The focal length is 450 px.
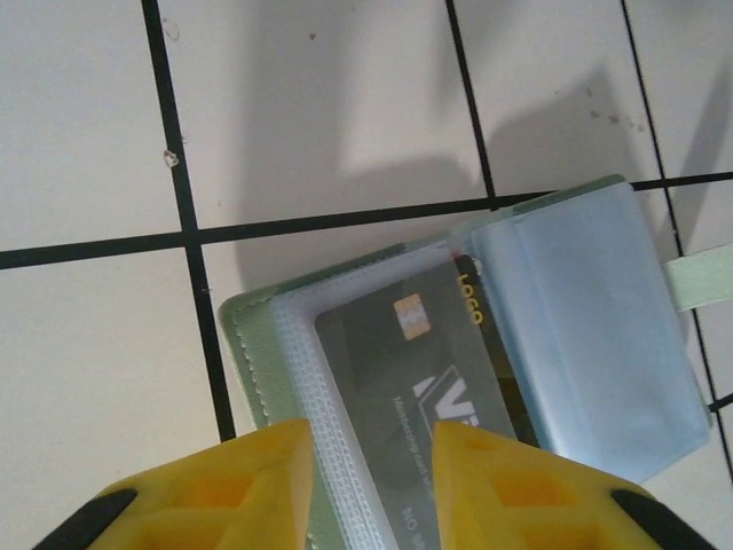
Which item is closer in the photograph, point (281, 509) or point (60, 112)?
point (281, 509)

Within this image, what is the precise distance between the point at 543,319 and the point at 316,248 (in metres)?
0.076

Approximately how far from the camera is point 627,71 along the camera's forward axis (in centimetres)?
19.8

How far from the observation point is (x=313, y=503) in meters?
0.112

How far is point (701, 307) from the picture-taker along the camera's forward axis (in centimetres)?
20.0

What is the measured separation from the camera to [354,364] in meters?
0.117

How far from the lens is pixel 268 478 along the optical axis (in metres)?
0.068

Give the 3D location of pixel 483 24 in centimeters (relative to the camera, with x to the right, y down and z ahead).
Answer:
(4.4, -9.3, 16.6)

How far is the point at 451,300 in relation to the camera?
133 mm

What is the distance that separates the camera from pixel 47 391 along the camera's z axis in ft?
0.324

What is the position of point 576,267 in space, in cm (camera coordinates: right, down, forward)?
(7.1, -0.3, 15.1)

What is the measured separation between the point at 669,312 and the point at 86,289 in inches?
7.31

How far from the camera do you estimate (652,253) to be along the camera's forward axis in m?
0.164

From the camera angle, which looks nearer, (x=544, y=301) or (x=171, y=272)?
(x=171, y=272)

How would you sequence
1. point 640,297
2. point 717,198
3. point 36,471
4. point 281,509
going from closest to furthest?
point 281,509, point 36,471, point 640,297, point 717,198

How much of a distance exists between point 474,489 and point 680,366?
13.9 cm
